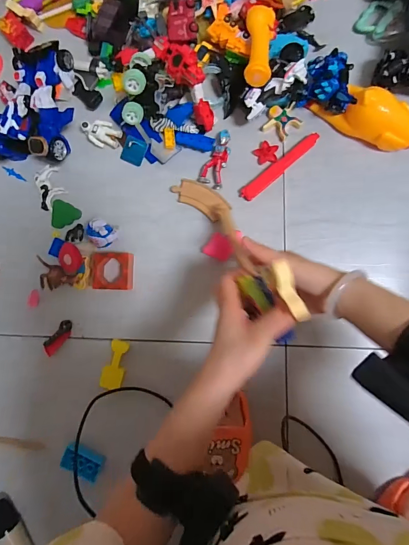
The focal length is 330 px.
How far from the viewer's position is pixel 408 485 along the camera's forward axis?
52.1 cm

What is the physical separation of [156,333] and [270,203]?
0.287 meters

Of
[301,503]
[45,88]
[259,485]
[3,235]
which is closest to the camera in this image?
[301,503]

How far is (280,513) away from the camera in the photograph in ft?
0.862

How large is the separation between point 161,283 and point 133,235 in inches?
3.75

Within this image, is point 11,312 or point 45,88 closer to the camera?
point 45,88

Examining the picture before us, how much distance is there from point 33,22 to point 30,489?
818 millimetres

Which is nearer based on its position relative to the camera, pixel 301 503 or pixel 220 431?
pixel 301 503

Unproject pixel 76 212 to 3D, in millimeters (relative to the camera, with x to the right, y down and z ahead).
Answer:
(-228, -108, 558)

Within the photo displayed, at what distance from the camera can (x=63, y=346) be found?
563mm

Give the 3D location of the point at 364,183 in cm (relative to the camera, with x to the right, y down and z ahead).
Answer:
(25.3, -14.6, 52.7)

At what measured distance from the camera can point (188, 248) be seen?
543mm

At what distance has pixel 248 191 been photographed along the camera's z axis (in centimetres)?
53.1

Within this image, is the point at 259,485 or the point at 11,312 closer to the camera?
the point at 259,485

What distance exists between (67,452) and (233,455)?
26.5 centimetres

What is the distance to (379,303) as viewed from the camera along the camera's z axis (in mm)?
347

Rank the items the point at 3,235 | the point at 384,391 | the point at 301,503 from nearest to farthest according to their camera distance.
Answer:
the point at 301,503 < the point at 384,391 < the point at 3,235

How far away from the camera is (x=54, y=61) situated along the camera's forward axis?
0.499 m

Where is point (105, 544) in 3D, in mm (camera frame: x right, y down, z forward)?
(-83, 219, 287)

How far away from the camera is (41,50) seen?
0.487m

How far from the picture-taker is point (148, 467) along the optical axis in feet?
1.098

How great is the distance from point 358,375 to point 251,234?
0.884 ft

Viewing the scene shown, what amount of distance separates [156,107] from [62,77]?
0.178 metres
